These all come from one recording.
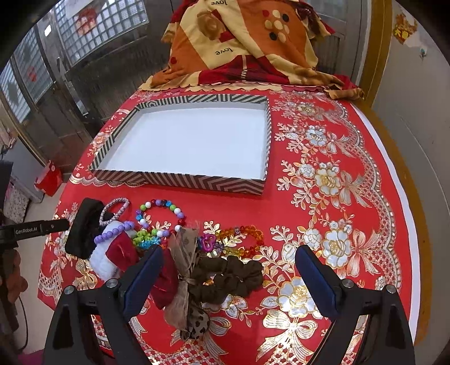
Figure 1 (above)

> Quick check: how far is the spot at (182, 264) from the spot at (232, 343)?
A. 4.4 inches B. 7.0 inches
A.
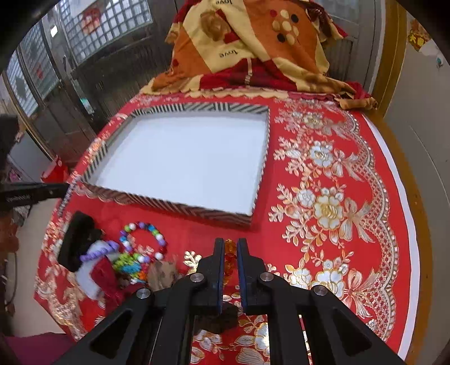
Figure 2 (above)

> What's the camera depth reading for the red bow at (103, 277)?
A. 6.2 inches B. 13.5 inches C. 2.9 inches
A.
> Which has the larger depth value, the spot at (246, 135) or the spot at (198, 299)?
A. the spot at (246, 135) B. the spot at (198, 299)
A.
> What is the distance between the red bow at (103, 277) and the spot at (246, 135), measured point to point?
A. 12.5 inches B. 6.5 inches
A.
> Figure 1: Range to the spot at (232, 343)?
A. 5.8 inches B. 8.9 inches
A.
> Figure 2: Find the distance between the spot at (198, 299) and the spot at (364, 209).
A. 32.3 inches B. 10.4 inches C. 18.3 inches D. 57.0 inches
B.
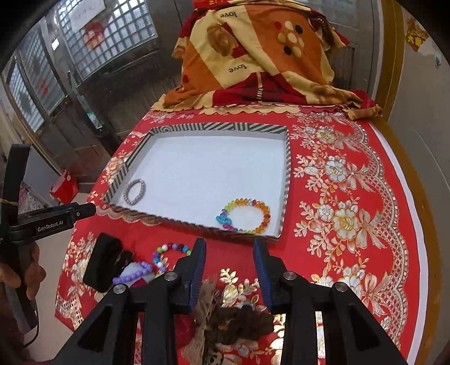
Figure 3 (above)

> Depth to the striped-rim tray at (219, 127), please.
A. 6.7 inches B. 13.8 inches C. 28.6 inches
B.
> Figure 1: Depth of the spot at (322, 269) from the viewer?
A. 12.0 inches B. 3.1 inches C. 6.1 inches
B.
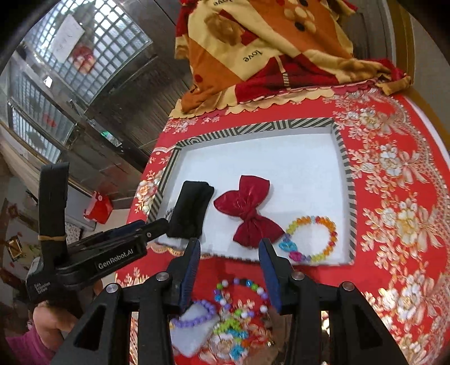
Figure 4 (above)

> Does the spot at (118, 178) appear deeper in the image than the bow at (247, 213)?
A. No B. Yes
B.
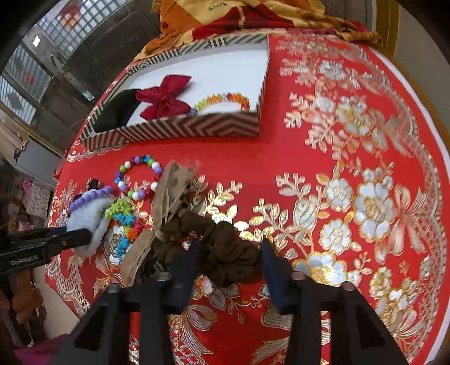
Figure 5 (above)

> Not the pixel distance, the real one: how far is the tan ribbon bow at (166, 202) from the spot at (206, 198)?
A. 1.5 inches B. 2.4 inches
A.
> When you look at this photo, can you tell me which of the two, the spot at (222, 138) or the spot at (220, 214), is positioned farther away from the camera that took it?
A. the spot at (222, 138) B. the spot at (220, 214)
A.
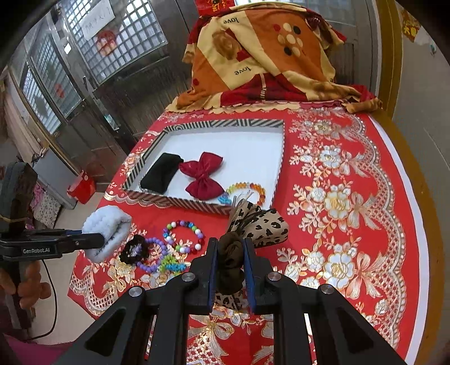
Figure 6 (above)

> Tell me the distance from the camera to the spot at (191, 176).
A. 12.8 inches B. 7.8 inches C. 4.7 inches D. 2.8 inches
A.
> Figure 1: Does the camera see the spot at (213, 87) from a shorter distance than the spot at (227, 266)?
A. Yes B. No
B.
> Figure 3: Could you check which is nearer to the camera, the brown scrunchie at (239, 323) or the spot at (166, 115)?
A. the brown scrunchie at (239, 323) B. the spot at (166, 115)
A.
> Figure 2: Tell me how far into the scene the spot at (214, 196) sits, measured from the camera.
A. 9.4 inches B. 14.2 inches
A.
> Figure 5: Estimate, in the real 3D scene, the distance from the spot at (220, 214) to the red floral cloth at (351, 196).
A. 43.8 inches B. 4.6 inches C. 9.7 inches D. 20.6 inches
B.
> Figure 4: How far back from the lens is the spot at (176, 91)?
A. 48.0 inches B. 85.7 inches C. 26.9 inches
C.
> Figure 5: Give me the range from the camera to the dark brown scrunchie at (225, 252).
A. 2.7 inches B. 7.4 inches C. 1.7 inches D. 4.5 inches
D.
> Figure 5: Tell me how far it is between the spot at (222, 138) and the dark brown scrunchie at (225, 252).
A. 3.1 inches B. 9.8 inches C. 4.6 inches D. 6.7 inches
C.
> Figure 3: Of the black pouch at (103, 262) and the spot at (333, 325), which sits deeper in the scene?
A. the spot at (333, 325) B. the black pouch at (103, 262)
B.
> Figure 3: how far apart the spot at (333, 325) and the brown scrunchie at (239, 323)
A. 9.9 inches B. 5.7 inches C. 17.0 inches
B.
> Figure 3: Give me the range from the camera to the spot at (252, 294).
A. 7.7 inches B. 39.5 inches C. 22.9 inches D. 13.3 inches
A.
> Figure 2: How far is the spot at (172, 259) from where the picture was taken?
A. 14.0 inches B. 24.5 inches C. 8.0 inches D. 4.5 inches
C.
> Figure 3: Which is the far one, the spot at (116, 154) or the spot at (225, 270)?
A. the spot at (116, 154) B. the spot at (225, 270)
A.
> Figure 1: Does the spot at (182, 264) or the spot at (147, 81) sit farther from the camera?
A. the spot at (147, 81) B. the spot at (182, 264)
A.
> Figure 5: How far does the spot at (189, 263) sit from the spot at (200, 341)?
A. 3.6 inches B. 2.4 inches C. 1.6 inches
A.
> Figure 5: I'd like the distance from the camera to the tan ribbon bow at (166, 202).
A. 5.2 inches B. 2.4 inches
A.
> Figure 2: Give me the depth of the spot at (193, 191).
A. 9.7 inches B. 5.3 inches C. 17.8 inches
A.
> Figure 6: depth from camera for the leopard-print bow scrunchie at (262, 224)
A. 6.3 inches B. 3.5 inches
A.
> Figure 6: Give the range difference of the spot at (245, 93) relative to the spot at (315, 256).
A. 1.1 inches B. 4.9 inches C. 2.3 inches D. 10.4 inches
D.
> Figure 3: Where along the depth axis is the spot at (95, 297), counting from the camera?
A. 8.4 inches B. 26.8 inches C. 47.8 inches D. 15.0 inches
A.
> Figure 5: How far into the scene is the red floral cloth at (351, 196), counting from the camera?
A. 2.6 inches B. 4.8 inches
B.
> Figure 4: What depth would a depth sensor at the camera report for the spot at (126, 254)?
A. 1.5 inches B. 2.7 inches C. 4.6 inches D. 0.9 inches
C.
